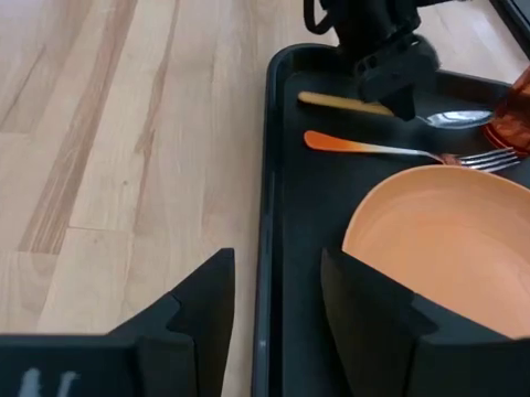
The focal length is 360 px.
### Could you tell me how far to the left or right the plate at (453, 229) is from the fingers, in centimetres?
I'd say 16.7 centimetres to the right.

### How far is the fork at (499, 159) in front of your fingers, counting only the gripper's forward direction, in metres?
About 0.266 metres along the axis.

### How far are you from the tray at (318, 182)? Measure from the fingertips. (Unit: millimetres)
I estimate 211 millimetres.

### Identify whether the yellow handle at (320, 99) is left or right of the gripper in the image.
Right!

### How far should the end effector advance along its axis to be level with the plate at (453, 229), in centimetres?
18.1 centimetres or so.

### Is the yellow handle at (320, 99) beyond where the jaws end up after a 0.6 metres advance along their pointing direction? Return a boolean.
false

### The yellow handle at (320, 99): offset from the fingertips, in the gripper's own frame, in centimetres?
It's 6.5 centimetres to the right, 2.5 centimetres up and 27.6 centimetres forward in the gripper's frame.

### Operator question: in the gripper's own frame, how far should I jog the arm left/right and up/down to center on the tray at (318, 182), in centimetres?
To center the tray at (318, 182) on the tool axis, the gripper moves 5.3 centimetres to the right and 3.8 centimetres down.

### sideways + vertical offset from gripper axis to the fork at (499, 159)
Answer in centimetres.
To center the fork at (499, 159) on the tool axis, the gripper moves 25.4 centimetres to the right and 3.4 centimetres down.

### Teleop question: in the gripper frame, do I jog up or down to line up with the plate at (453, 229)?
In the tool frame, the vertical direction toward the plate at (453, 229) is down.

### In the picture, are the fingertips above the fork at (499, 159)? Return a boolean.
False.

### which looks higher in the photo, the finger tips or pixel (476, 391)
In the photo, the finger tips appear higher than pixel (476, 391).

